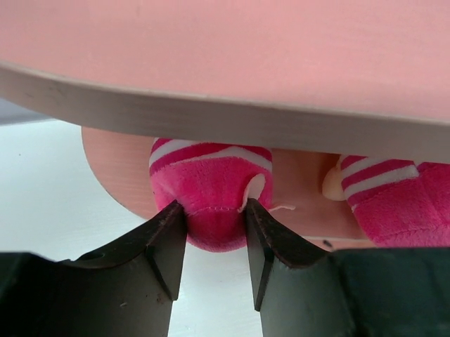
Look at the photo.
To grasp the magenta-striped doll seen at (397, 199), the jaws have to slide right.
